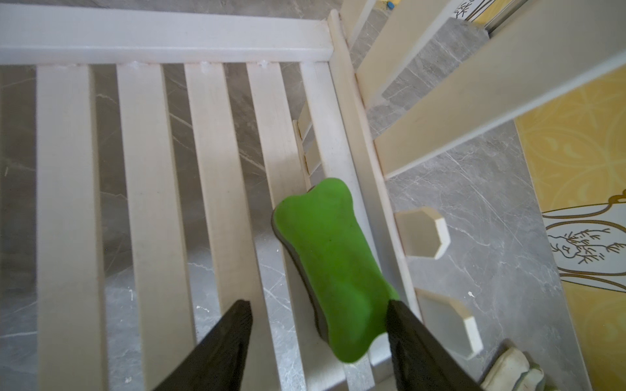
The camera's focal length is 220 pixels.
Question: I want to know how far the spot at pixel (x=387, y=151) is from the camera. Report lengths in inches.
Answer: 4.3 in

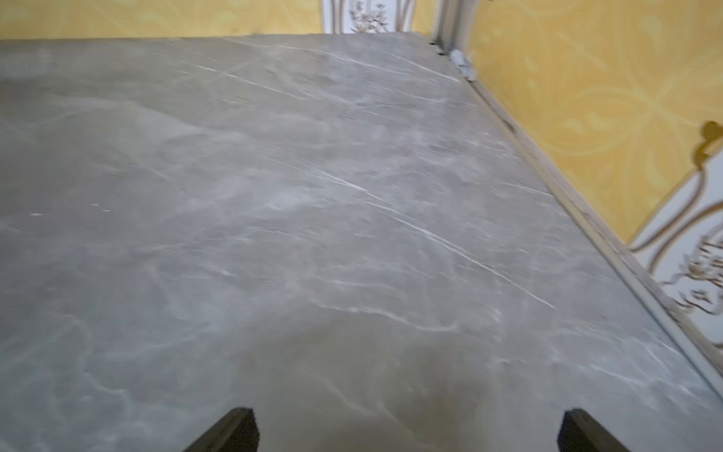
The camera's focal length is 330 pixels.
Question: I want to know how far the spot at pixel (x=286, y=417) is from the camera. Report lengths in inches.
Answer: 6.1 in

